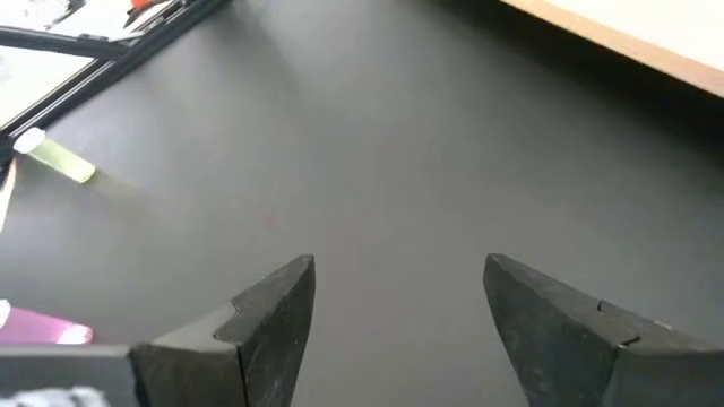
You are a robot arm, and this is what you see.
Query: Find the gripper displacement, left-right and up-down in the camera view, that aligns it with the pink bottle at x=28, y=327. [cm] Spell it out.
Result: left: twenty-two centimetres, down: ten centimetres
Query: Give the lateral move that would center the gripper on the white cap at x=31, y=139. [cm] Spell it out.
Result: left: thirty-three centimetres
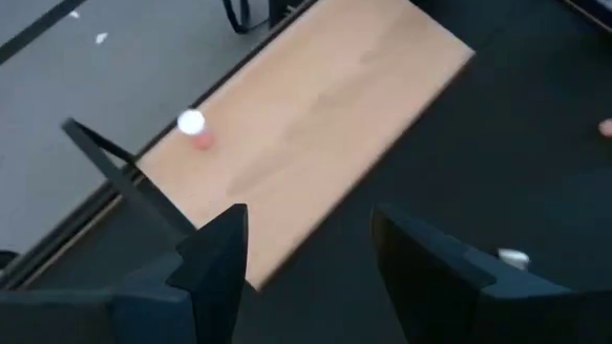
Query: Give the lateral move that would center the gripper on the small pink white-capped medicine bottle at x=193, y=128. [cm] Spell it out.
Result: left: ten centimetres
